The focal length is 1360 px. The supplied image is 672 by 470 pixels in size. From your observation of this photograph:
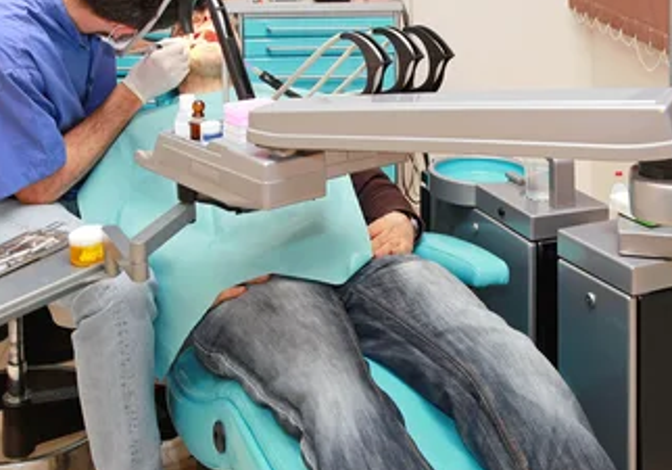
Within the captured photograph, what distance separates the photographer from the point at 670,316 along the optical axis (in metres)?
2.15

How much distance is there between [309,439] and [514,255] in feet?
2.27

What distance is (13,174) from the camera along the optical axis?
2.48 metres

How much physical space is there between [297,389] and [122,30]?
0.87m

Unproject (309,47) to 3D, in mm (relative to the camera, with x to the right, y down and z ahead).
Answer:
(-82, -590, 4303)

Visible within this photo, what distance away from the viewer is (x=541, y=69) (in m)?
4.92

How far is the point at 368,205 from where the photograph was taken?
2.63m

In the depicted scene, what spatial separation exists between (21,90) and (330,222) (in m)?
0.60

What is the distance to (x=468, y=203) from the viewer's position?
2676 mm

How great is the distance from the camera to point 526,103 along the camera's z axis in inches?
60.5

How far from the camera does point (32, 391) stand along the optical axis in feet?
9.87

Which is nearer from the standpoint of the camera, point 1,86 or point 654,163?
point 654,163

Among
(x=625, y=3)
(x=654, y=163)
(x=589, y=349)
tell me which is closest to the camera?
(x=654, y=163)

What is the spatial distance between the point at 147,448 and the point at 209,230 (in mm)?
400

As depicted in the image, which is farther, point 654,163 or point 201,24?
point 201,24

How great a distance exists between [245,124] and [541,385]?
1.97ft

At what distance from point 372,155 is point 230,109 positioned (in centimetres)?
22

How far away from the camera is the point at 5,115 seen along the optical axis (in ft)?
8.07

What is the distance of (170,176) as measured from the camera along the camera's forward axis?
2.11 m

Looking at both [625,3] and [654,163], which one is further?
[625,3]

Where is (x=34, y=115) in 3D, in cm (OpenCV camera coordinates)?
(-54, -21, 247)

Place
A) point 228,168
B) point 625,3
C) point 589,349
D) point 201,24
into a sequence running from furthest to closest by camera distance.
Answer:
point 625,3, point 201,24, point 589,349, point 228,168

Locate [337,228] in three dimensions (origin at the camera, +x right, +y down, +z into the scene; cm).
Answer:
(0, -1, 240)
